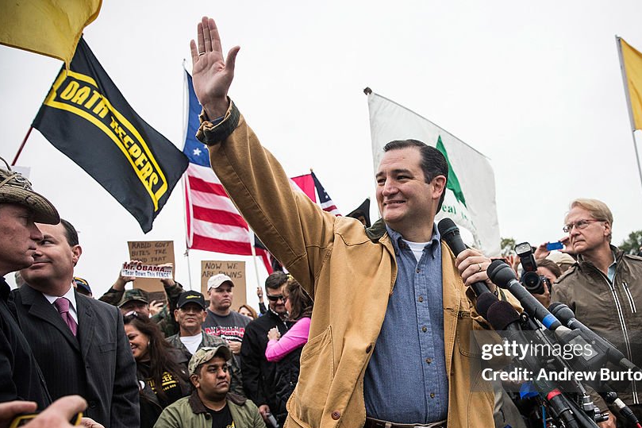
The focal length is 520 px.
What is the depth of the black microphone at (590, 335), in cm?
197.3
